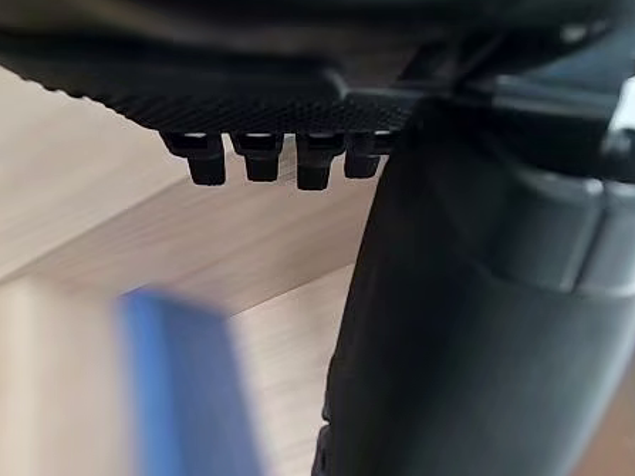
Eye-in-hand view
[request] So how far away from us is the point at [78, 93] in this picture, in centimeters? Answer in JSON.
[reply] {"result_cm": 5.9}
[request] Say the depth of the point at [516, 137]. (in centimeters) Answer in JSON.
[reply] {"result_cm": 4.8}
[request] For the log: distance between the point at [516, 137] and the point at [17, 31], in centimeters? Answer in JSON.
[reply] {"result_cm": 5.5}
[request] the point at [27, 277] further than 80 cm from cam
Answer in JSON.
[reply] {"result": false}
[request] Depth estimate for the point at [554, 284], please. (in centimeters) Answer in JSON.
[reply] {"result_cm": 4.9}
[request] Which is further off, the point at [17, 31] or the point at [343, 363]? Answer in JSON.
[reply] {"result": "point at [343, 363]"}
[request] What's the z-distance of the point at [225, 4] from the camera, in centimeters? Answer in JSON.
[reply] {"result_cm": 3.9}
